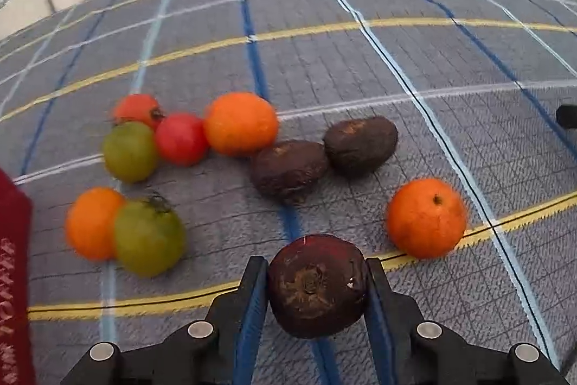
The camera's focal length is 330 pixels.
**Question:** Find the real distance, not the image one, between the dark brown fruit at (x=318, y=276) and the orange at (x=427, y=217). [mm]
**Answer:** 62 millimeters

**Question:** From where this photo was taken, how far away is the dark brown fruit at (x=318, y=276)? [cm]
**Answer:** 9.9 centimeters

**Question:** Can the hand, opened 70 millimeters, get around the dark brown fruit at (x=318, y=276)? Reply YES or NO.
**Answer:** YES

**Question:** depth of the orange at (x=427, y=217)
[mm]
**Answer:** 136 millimeters

